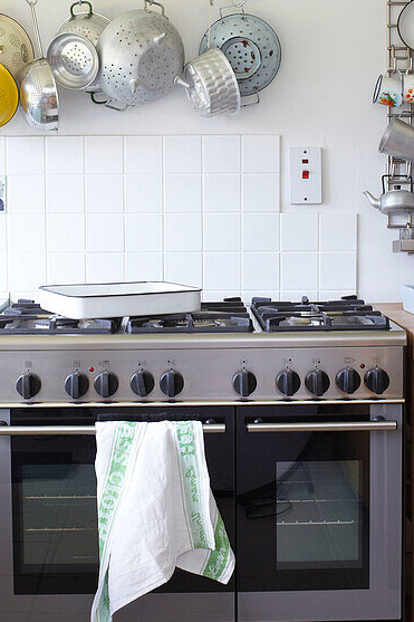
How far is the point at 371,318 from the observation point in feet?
7.70

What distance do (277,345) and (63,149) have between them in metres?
0.96

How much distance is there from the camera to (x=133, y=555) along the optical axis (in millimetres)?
2127

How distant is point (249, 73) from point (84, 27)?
0.46 m

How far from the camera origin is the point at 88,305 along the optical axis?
7.41 ft

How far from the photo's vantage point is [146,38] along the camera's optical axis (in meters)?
2.50

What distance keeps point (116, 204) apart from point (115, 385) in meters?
0.76

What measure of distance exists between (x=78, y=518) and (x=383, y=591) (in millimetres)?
695

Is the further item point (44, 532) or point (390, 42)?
point (390, 42)

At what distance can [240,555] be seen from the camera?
2.23m

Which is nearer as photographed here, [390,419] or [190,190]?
[390,419]

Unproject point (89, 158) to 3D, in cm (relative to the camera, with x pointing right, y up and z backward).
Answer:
(-33, 43, -275)

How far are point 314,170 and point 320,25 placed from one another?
16.2 inches

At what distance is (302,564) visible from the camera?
2.24 meters

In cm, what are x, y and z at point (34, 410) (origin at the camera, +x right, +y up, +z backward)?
(-38, -21, -218)

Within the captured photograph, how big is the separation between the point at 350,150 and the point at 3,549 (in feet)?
4.62

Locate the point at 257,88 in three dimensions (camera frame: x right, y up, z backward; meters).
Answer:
(0.14, 0.61, -2.67)

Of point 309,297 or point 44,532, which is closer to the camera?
point 44,532

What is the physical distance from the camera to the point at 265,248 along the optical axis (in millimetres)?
2802

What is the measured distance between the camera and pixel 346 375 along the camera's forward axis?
2160mm

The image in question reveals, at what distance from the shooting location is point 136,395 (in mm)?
2172
